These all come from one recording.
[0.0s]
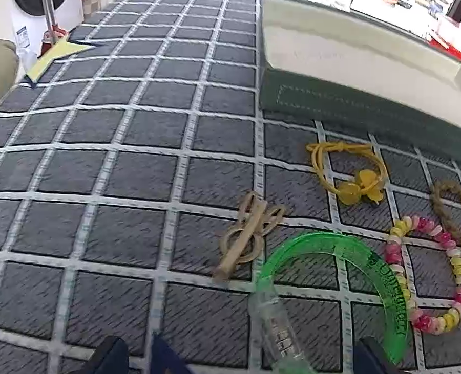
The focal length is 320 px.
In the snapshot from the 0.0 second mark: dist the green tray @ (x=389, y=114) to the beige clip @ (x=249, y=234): 141 mm
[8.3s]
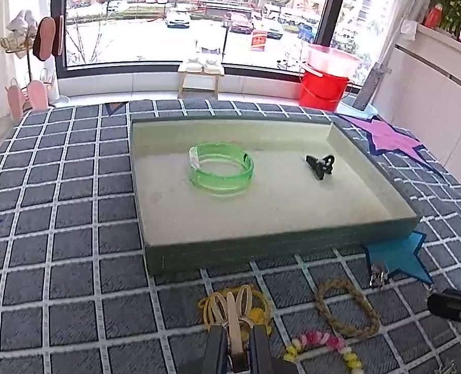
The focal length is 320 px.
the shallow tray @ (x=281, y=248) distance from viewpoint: 260 mm
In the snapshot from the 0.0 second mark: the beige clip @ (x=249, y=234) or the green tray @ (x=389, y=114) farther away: The green tray
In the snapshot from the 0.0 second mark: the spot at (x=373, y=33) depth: 337 mm
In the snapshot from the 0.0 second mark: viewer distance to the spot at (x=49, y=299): 120 mm
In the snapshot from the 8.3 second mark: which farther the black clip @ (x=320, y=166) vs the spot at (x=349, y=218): The black clip @ (x=320, y=166)
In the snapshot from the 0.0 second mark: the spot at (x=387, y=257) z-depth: 150 mm
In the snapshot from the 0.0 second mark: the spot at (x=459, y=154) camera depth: 219 mm
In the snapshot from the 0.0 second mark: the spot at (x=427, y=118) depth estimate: 199 mm
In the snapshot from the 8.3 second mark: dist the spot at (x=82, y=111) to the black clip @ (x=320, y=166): 364 mm
